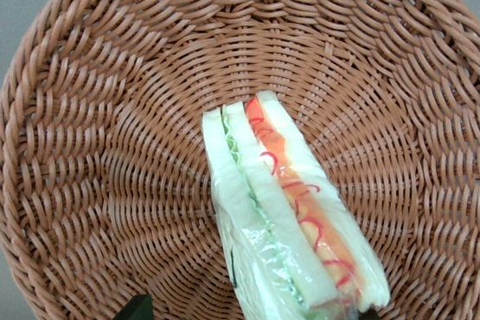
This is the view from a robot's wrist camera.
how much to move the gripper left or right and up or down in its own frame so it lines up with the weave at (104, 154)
left: 10.7 cm, up: 6.8 cm

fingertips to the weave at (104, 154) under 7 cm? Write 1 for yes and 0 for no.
0

